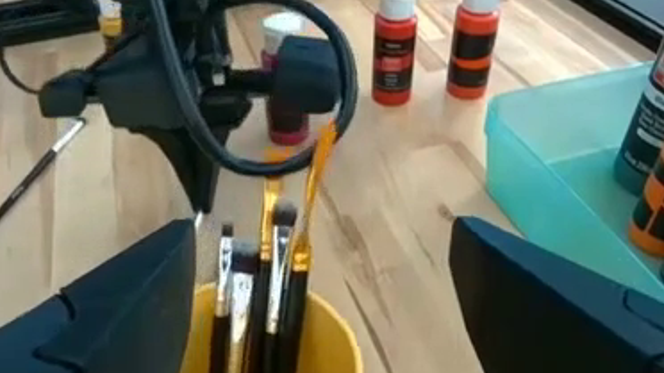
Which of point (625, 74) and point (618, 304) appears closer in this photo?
point (618, 304)

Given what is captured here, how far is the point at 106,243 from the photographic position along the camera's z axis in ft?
1.24

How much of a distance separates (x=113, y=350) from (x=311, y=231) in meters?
0.32

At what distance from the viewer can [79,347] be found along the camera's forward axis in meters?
0.06

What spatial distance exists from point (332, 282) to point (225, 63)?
0.486 feet

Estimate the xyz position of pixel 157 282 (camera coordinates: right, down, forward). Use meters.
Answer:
(-0.024, 0.013, 0.079)

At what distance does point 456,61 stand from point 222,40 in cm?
22.1

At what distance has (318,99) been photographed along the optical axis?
1.075ft

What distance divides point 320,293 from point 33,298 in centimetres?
17.6

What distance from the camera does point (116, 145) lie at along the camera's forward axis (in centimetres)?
45.4

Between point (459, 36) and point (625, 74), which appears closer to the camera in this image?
point (625, 74)

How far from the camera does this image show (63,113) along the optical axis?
338mm

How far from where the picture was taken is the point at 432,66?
0.54 m

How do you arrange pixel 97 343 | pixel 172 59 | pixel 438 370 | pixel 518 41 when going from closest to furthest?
pixel 97 343 → pixel 172 59 → pixel 438 370 → pixel 518 41

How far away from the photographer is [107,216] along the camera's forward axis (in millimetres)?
395

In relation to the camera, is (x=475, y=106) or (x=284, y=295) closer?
(x=284, y=295)

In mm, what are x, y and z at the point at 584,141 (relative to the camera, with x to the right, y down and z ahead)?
(180, -33, 431)

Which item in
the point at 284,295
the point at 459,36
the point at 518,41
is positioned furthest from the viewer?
the point at 518,41

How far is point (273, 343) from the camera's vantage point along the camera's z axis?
0.614ft

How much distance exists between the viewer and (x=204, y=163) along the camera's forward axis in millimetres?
368

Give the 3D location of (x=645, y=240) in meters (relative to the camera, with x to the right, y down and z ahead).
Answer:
(0.188, 0.032, 0.369)
